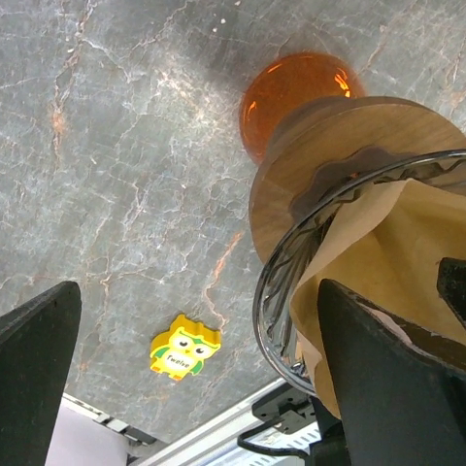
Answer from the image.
- breadth of the yellow owl block: 0.051 metres
- the yellow owl block distance to camera: 0.408 metres
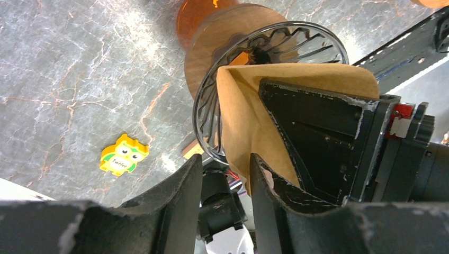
- the brown paper coffee filter distance to camera: 0.146 metres
